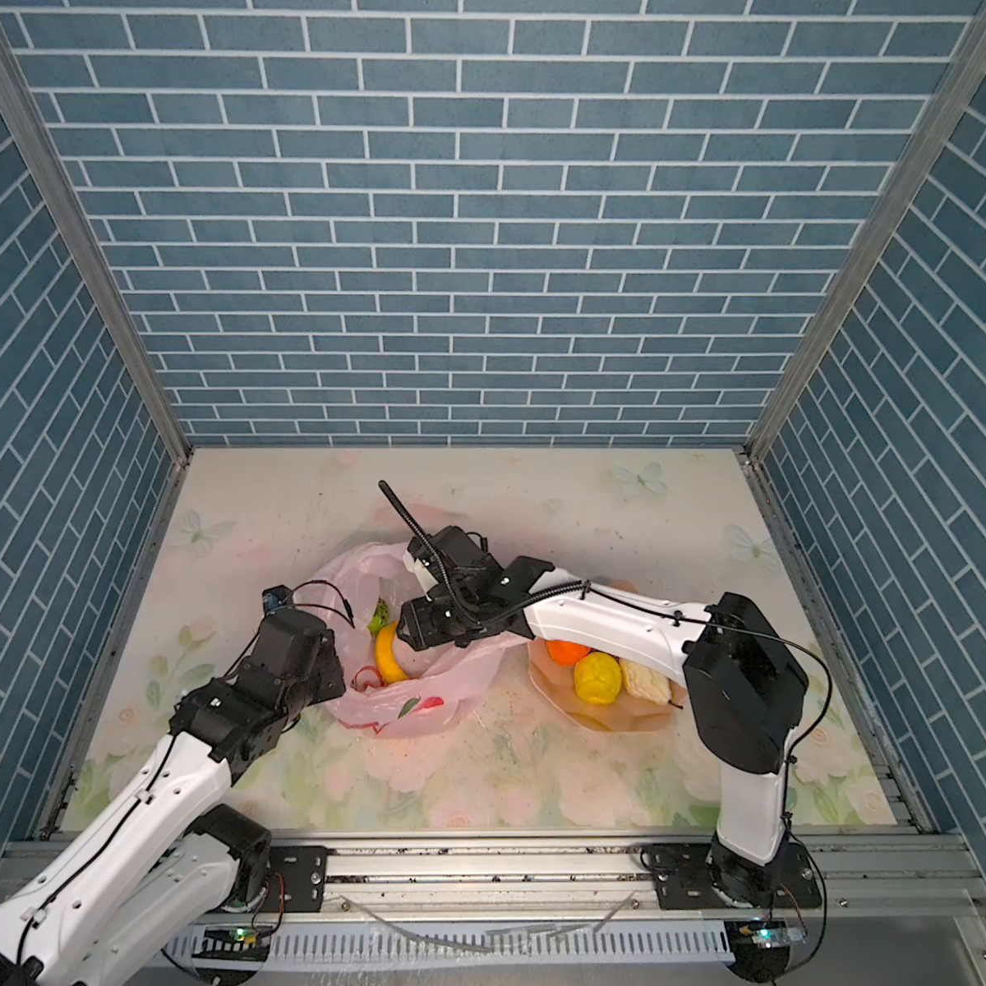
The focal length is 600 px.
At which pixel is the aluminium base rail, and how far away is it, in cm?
(389, 905), 74.2 cm
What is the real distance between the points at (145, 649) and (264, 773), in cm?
29.2
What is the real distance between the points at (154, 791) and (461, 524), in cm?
70.2
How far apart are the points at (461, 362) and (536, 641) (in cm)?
62.2
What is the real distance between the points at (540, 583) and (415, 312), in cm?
59.0
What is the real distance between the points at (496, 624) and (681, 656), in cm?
20.5
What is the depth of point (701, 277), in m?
0.984
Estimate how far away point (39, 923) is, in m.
0.414
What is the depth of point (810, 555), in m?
1.115
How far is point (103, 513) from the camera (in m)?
0.997
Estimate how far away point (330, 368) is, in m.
1.121
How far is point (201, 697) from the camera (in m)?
0.565
